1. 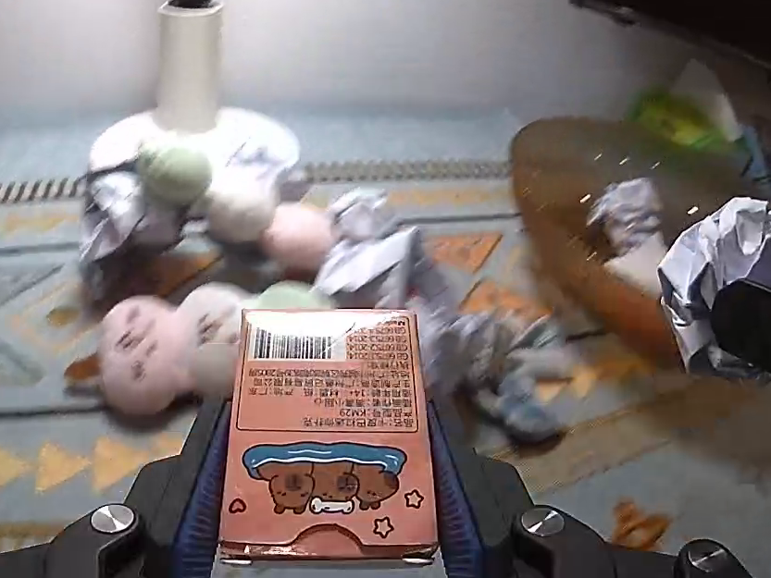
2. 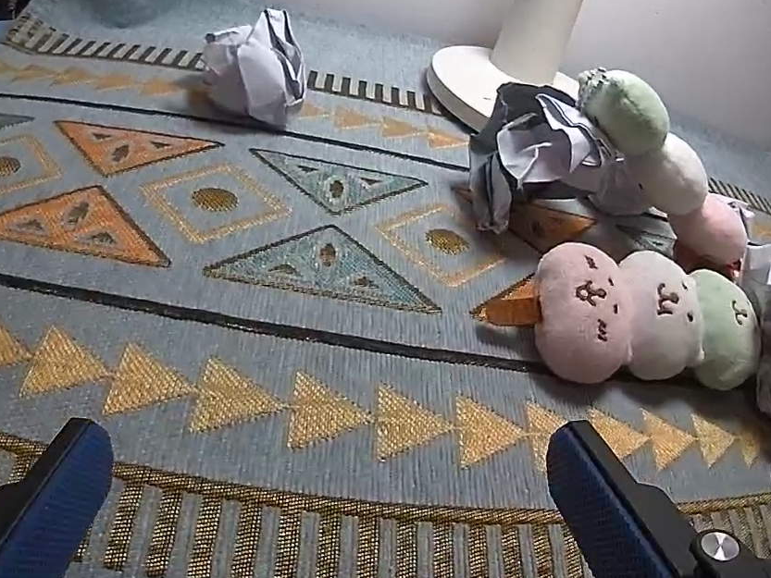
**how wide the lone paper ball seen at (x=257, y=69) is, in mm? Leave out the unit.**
50

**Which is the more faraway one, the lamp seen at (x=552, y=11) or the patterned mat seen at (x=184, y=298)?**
lamp

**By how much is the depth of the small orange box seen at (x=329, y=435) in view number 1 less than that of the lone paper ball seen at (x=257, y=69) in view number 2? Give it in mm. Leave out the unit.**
148

